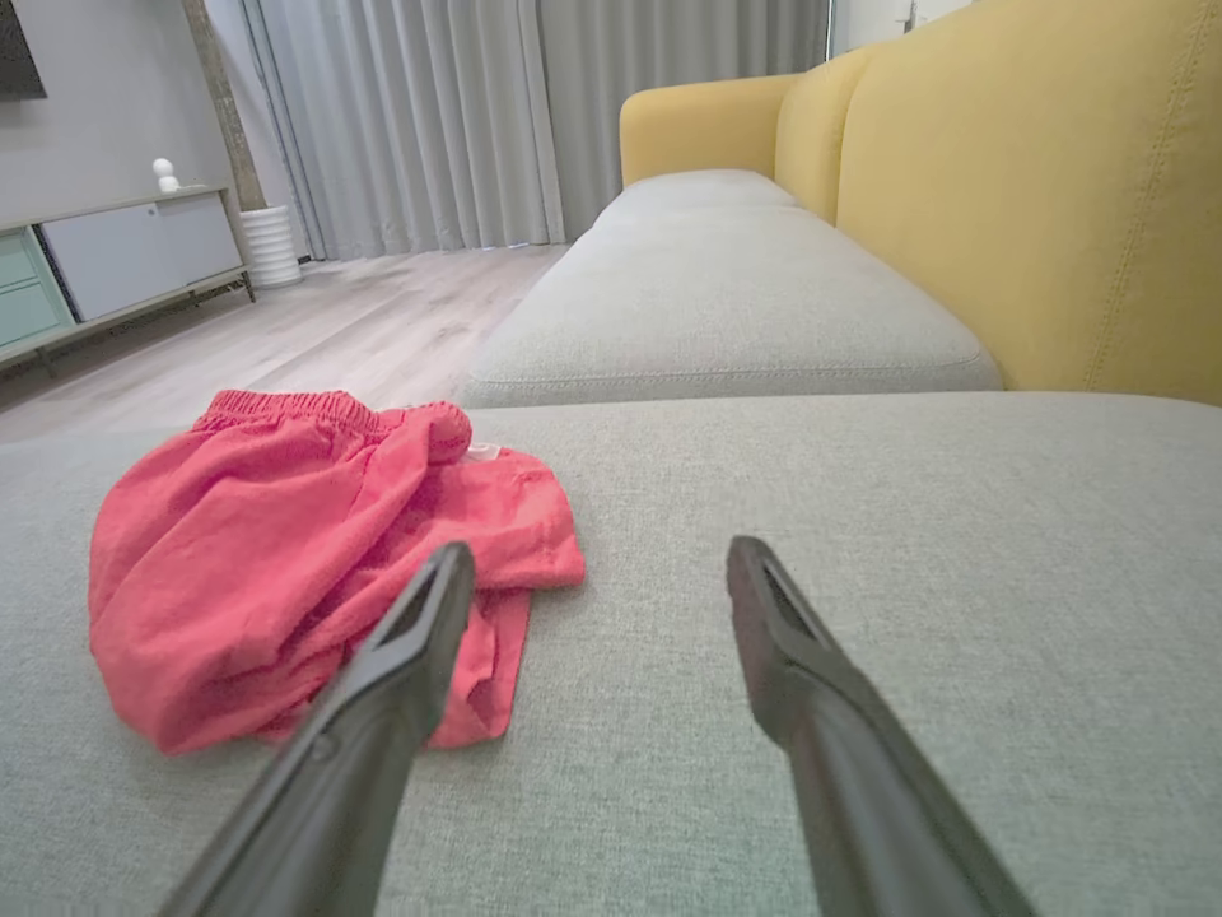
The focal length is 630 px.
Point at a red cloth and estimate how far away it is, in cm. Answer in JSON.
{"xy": [270, 526], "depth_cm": 23.6}
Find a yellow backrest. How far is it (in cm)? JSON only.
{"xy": [1125, 157], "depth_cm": 46.3}
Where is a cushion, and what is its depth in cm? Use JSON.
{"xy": [707, 301], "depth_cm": 70.0}
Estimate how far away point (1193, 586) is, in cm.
23.3
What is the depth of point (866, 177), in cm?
117.5
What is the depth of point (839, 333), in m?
0.621
